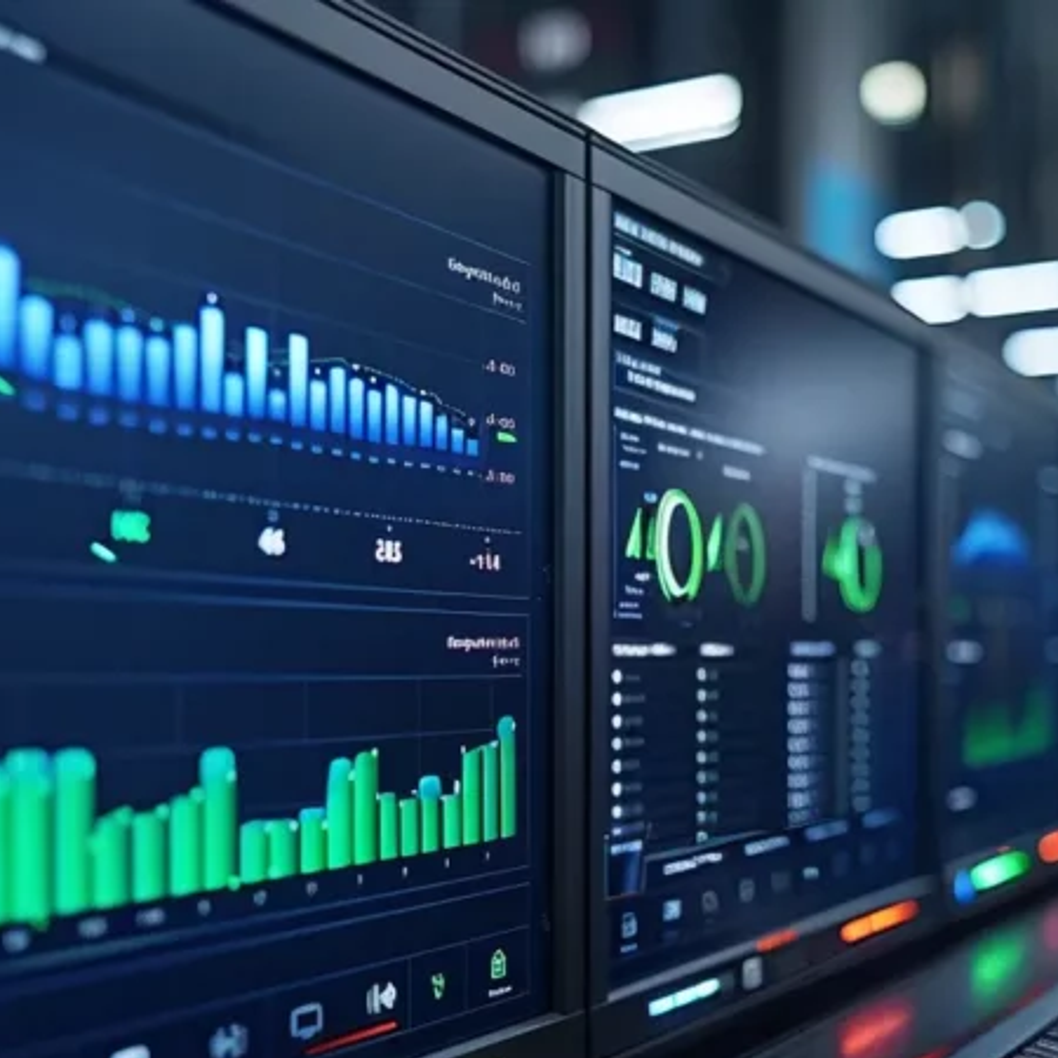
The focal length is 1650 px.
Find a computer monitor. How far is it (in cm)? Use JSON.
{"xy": [748, 607], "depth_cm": 66.8}
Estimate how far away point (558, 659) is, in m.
0.550
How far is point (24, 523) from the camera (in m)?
0.386
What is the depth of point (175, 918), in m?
0.420
